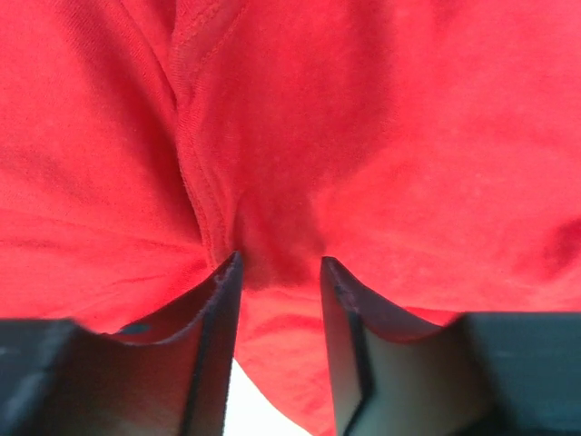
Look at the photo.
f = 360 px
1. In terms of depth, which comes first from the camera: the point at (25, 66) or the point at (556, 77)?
the point at (25, 66)
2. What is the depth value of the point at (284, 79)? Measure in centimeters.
about 12.4 cm
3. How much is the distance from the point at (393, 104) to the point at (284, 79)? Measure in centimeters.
about 4.0 cm
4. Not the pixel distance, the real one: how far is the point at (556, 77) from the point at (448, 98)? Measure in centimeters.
about 4.6 cm
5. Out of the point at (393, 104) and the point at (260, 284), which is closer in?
the point at (393, 104)
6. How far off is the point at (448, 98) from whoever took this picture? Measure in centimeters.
about 13.1 cm
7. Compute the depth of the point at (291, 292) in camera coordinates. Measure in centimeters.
about 17.0 cm
